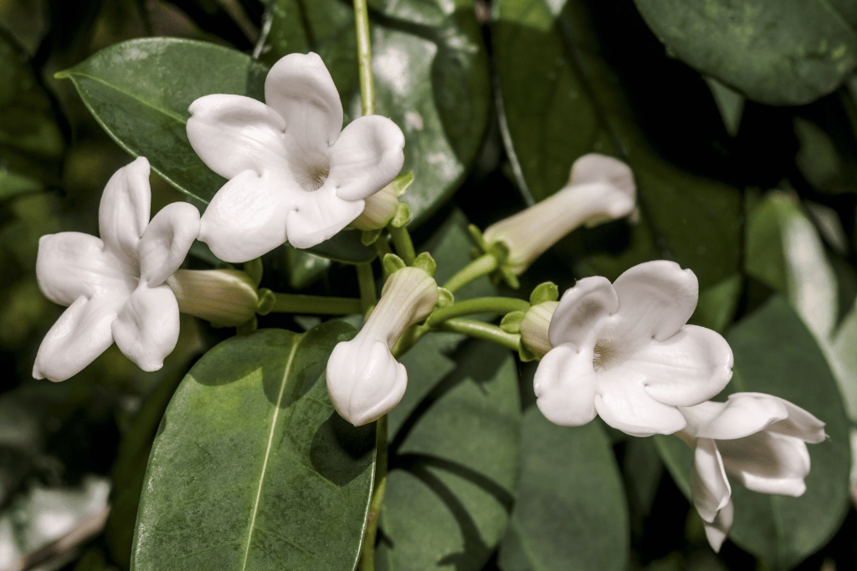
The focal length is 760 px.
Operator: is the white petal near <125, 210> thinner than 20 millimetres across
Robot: yes
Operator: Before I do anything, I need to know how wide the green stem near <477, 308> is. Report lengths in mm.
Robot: around 3 millimetres
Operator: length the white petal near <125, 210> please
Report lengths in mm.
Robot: around 19 millimetres
